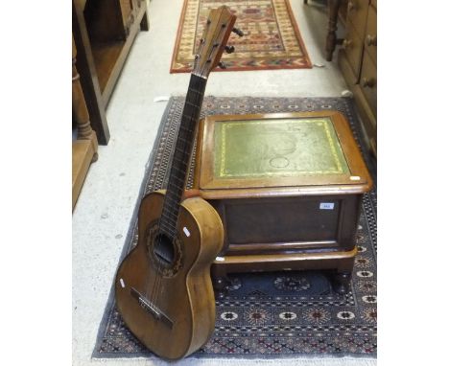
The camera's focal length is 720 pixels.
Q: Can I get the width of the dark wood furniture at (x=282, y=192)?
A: Around 0.53 metres, I'd say.
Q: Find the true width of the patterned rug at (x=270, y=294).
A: About 0.88 metres, judging by the image.
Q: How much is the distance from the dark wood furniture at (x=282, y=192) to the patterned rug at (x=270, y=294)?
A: My estimate is 0.37 metres.
